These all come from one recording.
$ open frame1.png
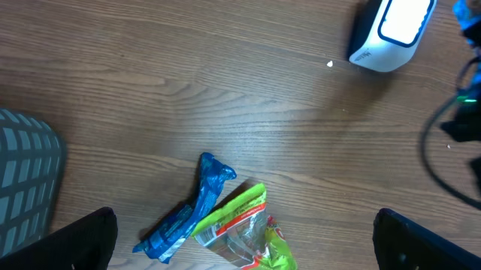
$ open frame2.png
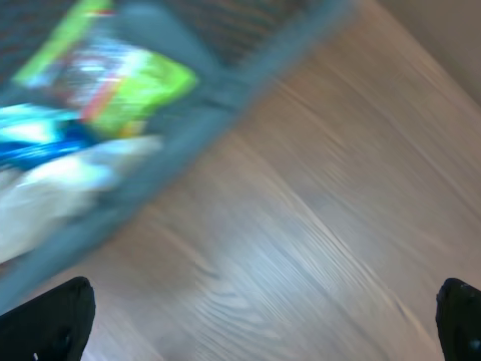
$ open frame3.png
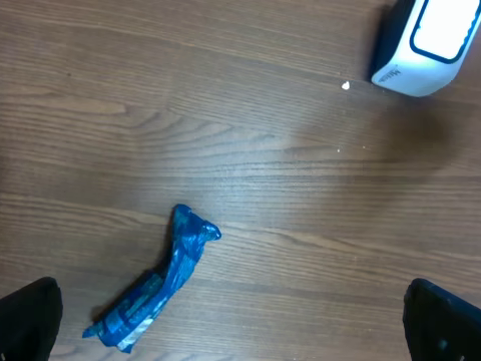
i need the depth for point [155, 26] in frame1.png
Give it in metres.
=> 0.386
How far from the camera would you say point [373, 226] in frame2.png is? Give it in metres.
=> 0.495
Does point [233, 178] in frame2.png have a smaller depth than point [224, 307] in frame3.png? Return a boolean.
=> false
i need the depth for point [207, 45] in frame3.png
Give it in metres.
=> 0.405
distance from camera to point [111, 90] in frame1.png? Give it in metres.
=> 0.372
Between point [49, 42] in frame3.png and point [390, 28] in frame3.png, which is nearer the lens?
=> point [49, 42] in frame3.png
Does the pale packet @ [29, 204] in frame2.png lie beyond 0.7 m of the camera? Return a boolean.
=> false
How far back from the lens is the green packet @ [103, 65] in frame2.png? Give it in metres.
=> 0.445
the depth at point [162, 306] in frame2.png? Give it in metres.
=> 0.433
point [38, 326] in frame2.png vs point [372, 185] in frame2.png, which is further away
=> point [372, 185] in frame2.png
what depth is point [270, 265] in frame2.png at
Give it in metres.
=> 0.462
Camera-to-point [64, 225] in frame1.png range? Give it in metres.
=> 0.355
